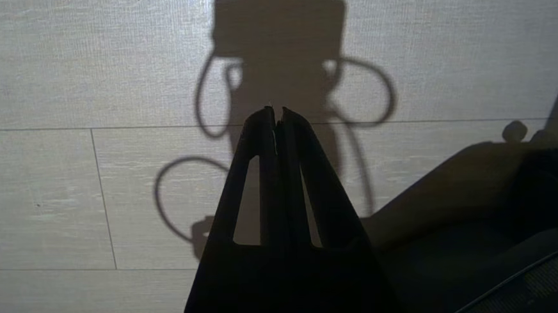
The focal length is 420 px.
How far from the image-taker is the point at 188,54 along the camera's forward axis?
0.418 m

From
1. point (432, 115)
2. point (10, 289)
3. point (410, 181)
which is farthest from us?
point (10, 289)

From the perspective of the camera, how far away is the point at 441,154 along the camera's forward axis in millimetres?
488

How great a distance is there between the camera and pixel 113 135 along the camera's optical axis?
0.449 meters

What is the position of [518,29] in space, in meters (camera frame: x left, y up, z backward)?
(-0.240, 0.129, -0.434)

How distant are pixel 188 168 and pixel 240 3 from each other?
0.193m

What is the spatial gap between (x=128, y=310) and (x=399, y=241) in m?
0.372

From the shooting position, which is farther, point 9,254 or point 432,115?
point 9,254

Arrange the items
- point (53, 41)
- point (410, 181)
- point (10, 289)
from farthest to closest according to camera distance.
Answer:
point (10, 289) > point (410, 181) > point (53, 41)

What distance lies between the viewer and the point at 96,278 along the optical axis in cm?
53.3

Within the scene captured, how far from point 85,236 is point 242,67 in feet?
0.961

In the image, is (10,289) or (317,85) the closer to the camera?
(317,85)

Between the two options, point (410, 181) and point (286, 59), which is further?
point (410, 181)

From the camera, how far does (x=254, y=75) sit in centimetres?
43.3

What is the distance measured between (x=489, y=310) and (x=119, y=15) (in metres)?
0.408

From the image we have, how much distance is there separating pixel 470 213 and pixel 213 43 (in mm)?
365

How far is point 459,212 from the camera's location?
0.522m

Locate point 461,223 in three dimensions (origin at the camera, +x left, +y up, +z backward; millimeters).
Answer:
(-220, -81, -527)

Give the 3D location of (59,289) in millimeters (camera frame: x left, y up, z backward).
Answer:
(298, -181, -538)

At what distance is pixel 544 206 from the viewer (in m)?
0.452

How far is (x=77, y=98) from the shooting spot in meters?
0.428

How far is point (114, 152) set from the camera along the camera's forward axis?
0.458 m

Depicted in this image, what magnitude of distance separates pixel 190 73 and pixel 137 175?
139 mm
